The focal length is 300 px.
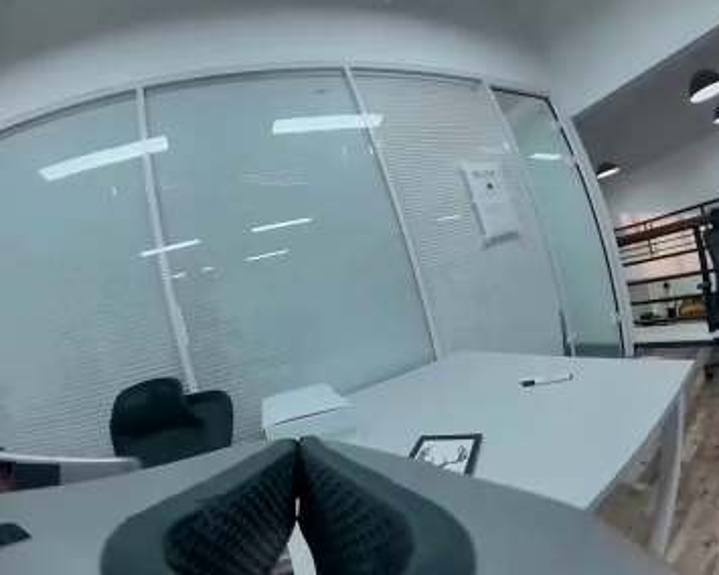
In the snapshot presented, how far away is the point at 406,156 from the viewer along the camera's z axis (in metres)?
1.634

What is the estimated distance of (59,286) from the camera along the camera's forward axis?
0.892m

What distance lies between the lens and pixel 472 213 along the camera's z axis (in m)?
1.785

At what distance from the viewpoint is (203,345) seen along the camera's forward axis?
1113 millimetres

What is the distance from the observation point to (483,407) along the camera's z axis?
86.3 centimetres

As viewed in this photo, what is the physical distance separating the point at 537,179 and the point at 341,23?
1788 mm

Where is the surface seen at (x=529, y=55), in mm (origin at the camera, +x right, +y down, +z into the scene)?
(1750, -2203, 2471)

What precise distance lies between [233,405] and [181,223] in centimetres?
79.9

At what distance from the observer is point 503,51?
228.6cm

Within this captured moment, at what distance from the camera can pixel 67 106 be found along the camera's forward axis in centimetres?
93.1

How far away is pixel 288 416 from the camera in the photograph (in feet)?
2.670

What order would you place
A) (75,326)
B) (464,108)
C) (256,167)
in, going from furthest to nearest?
(464,108)
(256,167)
(75,326)

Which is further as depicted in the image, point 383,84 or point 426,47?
point 426,47

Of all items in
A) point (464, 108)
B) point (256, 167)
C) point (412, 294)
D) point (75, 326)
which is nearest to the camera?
point (75, 326)

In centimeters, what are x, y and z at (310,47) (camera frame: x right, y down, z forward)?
(-22.9, -140.9, 151.1)

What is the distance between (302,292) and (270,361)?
325 millimetres

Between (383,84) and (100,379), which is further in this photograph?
(383,84)

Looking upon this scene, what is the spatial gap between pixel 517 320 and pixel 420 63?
1.773 m

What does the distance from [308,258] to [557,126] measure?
2.793 metres

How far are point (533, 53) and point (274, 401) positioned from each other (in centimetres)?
373.8

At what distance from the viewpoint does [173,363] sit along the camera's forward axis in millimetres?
1062

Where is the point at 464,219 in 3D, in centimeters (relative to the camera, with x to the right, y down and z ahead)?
(61.1, -38.4, 175.0)
